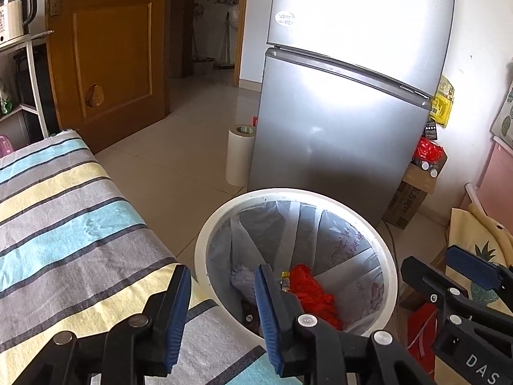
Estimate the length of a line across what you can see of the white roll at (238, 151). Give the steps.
Real size ≈ 26.9 cm
Opposite edges: (235, 186), (242, 124)
Apparent size = √((242 − 235)² + (186 − 124)²) = 62 px
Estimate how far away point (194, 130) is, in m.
1.54
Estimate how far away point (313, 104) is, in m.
0.62
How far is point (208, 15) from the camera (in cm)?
263.9
